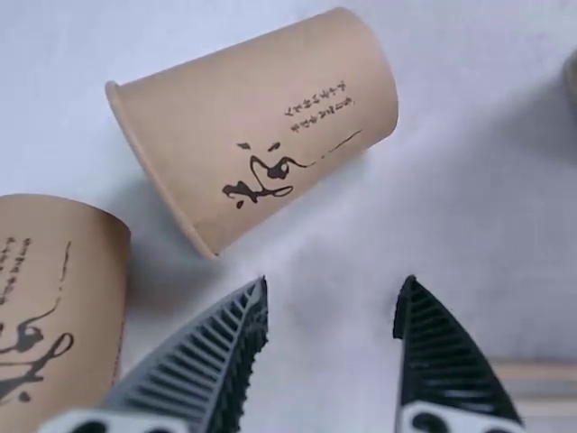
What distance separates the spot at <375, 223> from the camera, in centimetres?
Roughly 16.5 centimetres.
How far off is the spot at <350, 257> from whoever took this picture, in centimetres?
Roughly 16.4 centimetres.
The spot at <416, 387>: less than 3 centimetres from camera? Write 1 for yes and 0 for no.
0
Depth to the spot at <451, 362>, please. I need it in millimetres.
Roughly 90 millimetres.
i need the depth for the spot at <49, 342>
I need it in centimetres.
Roughly 11.9 centimetres.
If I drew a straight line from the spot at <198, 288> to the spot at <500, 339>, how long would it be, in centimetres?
Roughly 11.9 centimetres.
